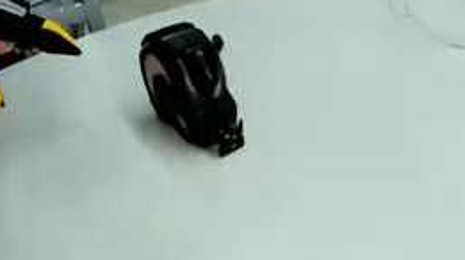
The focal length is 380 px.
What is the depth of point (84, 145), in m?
0.314
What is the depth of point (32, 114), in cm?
37.5
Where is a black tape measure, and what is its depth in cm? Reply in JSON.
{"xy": [182, 68], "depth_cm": 27.2}
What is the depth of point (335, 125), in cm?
30.4
